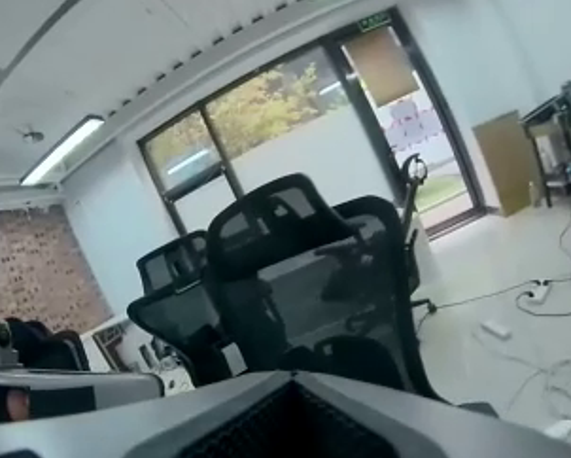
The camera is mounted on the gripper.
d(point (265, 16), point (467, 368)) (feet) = 11
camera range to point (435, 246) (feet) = 9
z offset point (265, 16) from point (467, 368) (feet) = 5
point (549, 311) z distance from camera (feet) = 4
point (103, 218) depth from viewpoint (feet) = 11
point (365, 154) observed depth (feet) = 10
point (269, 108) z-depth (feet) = 10
